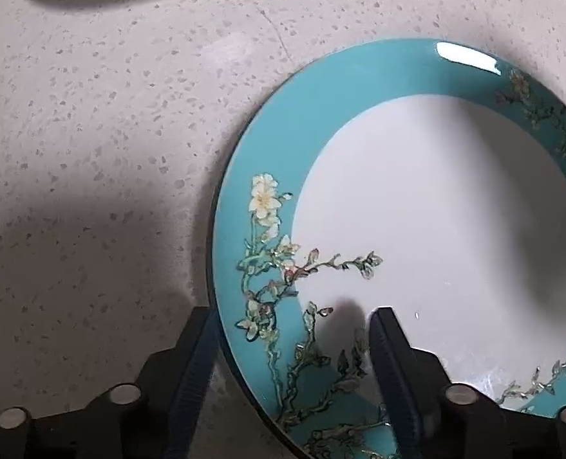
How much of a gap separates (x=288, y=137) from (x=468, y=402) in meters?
0.10

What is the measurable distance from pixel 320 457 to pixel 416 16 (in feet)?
0.67

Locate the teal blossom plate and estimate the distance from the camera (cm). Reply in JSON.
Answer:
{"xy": [431, 243], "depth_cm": 13.7}

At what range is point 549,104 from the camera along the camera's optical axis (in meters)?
0.14

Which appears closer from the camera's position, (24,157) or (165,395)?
(165,395)

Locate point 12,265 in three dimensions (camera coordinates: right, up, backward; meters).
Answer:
(-0.114, -0.016, -0.139)

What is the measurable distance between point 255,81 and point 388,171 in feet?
0.23

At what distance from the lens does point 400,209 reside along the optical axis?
0.14 metres

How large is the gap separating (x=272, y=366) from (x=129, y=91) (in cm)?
13.0

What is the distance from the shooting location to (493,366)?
0.12 metres

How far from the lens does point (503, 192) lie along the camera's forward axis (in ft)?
0.47

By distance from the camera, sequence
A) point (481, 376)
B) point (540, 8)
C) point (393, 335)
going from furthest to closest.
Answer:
point (540, 8), point (481, 376), point (393, 335)

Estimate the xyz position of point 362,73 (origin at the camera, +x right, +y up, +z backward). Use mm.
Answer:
(30, 60, -142)

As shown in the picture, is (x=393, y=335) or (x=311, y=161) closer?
(x=393, y=335)

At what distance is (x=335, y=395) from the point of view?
11.8 centimetres

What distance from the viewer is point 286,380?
4.54 inches

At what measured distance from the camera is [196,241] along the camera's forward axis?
145 mm

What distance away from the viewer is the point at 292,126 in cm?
13.4
